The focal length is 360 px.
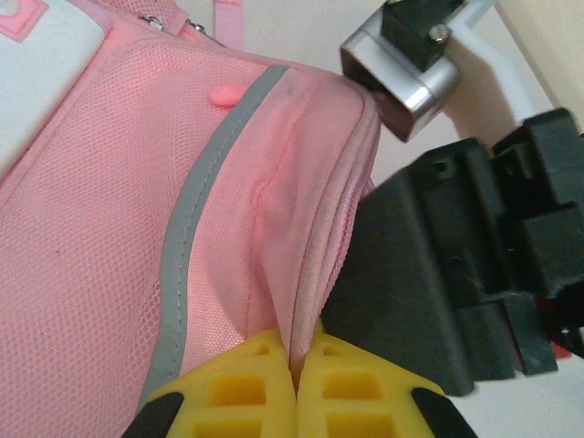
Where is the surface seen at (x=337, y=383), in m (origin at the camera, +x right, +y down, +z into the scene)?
(0.009, 0.033, 0.072)

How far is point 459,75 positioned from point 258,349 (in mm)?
107

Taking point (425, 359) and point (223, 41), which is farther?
point (223, 41)

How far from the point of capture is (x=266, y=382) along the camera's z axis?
0.07 meters

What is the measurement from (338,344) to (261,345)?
0.058 feet

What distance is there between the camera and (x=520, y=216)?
84mm

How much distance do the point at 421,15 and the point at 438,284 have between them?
0.09 metres

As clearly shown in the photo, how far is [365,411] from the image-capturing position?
0.193 feet

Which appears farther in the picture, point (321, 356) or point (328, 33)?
point (328, 33)

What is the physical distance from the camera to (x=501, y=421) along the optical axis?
31.9 centimetres

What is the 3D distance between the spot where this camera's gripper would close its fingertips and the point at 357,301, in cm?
2.2

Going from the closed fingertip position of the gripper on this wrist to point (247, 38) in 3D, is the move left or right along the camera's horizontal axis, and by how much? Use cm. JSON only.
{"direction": "left", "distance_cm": 4.5}

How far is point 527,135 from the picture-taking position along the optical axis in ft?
0.27

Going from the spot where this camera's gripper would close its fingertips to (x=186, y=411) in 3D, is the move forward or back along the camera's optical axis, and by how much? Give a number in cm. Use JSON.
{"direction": "back", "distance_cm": 3.5}

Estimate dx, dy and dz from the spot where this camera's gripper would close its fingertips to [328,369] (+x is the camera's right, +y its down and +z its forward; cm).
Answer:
(0.6, -0.5, -2.2)

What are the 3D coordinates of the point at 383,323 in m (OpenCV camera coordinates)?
(0.025, 0.029, 0.098)

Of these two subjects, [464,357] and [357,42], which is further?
[357,42]

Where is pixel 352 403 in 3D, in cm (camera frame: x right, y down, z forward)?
(1.0, 3.1, 6.1)

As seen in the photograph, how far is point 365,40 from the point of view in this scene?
4.88 inches

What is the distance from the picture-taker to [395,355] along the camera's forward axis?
9.7 centimetres

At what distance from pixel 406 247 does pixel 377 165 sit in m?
0.29

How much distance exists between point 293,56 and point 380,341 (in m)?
0.33

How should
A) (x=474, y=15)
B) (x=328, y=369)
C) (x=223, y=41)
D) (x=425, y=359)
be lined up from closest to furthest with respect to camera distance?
(x=328, y=369) → (x=425, y=359) → (x=474, y=15) → (x=223, y=41)

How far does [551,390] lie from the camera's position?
1.170ft

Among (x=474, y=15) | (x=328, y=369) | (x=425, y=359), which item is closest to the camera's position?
(x=328, y=369)

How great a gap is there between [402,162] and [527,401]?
0.26 meters

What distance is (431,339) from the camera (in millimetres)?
88
